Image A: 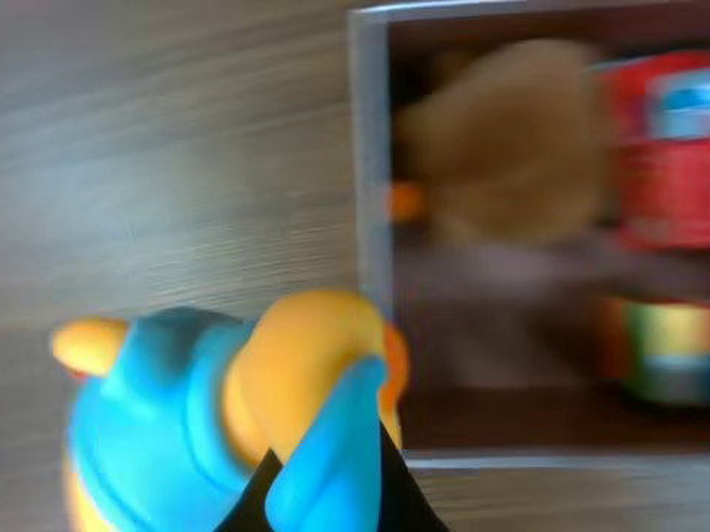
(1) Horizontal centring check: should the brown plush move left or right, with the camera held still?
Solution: Left
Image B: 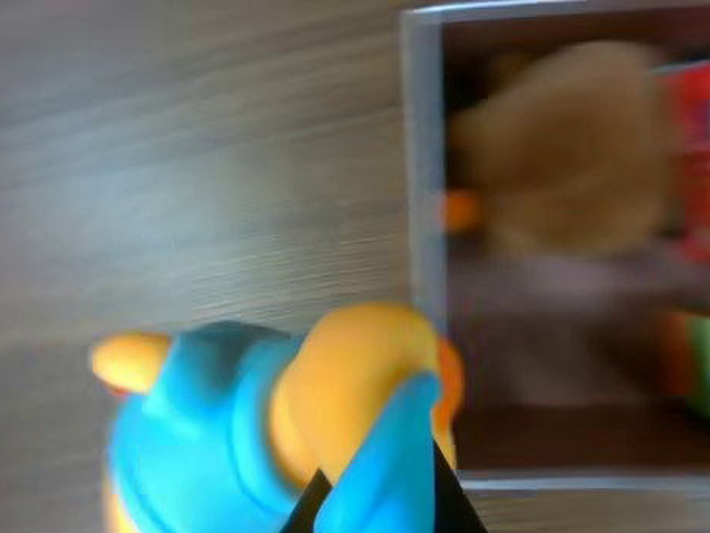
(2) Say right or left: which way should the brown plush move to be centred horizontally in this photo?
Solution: Left
